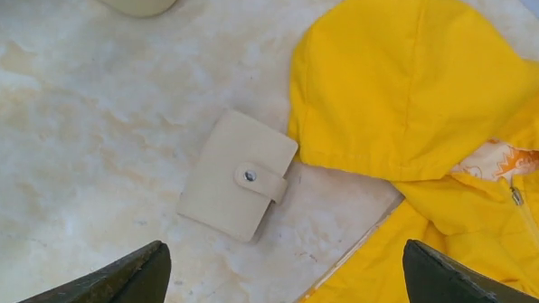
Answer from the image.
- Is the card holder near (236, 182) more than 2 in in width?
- Yes.
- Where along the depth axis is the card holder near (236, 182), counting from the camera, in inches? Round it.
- It's about 13 in away.
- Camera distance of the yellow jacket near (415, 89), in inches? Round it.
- Around 13 in.
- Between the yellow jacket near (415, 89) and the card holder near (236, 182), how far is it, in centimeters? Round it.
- Close to 17 cm.
